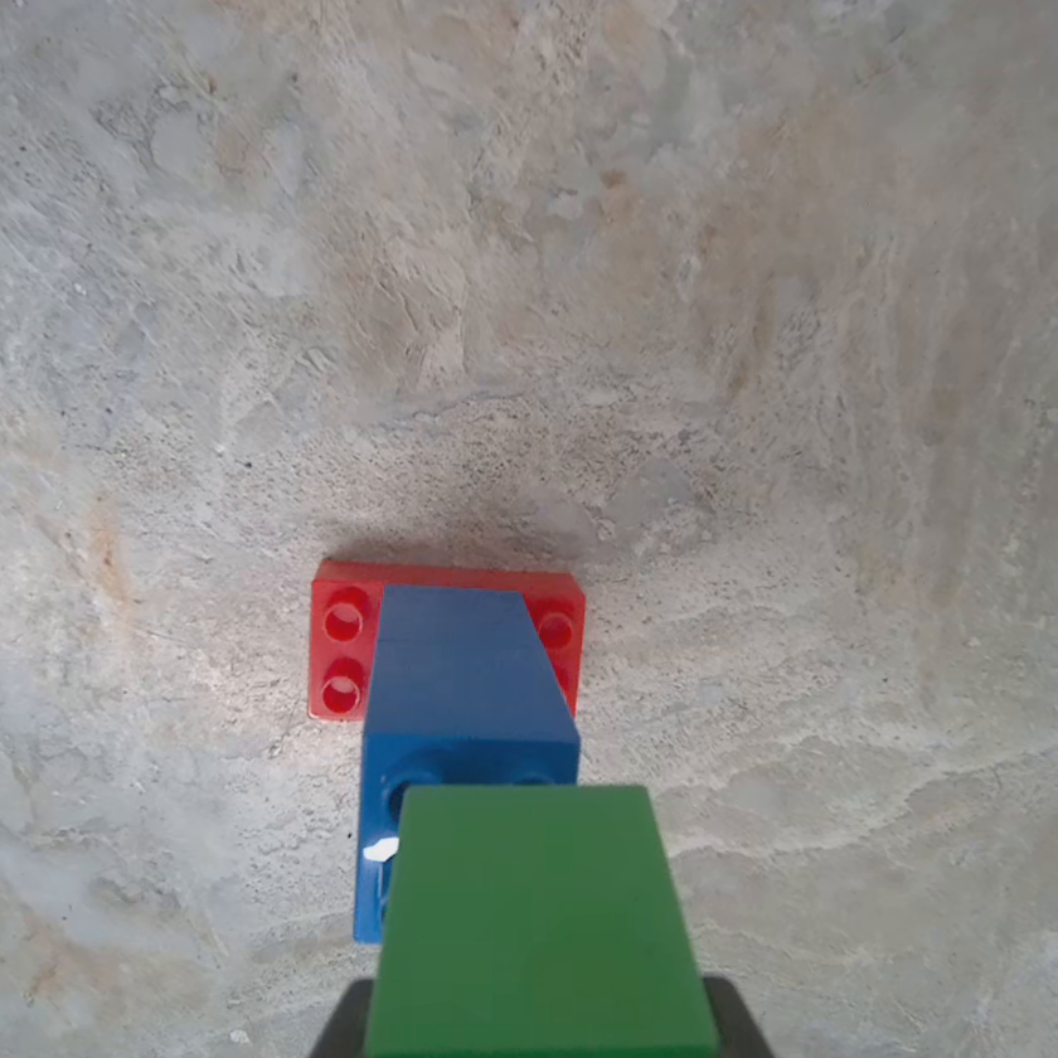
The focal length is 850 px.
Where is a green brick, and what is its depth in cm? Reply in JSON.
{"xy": [543, 1027], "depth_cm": 7.4}
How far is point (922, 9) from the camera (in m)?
0.20
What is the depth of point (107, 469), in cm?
19.8
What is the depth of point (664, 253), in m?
0.21
